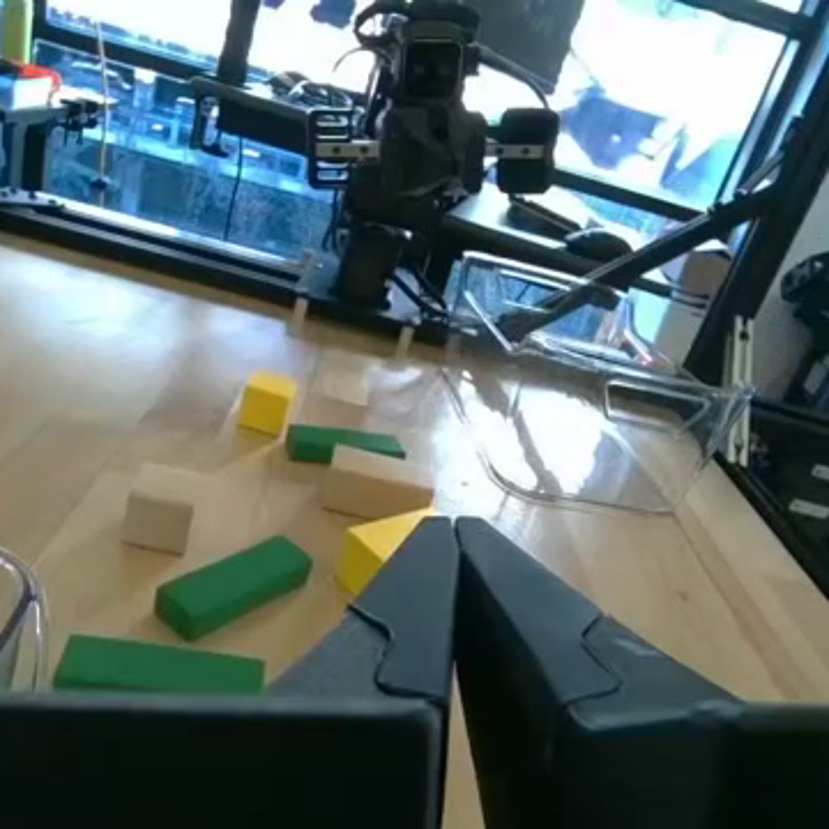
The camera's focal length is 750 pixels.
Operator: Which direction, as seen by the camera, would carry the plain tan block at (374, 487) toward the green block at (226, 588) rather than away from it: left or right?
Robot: Left
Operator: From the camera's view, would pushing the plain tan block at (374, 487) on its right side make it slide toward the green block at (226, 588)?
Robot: Yes
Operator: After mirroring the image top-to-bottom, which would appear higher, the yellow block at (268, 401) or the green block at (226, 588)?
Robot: The green block
